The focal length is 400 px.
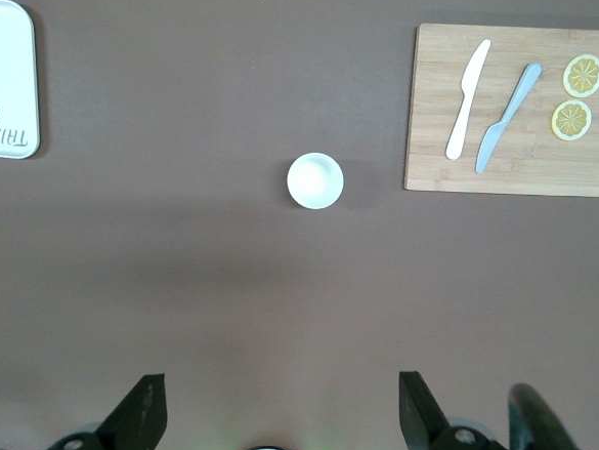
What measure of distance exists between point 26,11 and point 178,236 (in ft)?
1.249

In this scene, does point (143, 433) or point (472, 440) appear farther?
point (143, 433)

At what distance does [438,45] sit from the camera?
573 millimetres

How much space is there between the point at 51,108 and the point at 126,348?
1.319 ft

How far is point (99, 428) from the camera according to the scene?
114 millimetres

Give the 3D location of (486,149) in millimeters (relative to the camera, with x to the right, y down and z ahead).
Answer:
(286, -115, 597)

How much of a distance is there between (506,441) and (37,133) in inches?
37.35

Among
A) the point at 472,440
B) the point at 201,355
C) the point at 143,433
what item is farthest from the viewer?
the point at 201,355

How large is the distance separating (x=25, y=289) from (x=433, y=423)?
2.436 ft

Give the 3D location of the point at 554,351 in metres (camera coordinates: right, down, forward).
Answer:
(0.444, 0.219, 0.668)

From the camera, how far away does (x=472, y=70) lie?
0.577m

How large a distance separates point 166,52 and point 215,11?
0.305 feet

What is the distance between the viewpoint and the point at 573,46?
0.570 metres

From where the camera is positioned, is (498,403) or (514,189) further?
(498,403)

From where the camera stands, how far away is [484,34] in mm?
569

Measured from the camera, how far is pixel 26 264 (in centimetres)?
65.4

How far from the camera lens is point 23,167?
0.624 metres

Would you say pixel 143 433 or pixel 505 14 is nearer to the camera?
pixel 143 433

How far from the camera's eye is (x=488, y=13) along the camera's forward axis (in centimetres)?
57.1

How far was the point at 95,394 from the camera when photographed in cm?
69.7

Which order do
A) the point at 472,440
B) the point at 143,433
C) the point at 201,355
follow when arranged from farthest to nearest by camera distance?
1. the point at 201,355
2. the point at 143,433
3. the point at 472,440

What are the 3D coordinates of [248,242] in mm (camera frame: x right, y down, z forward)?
(-82, 28, 641)

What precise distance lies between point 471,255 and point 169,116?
20.66 inches
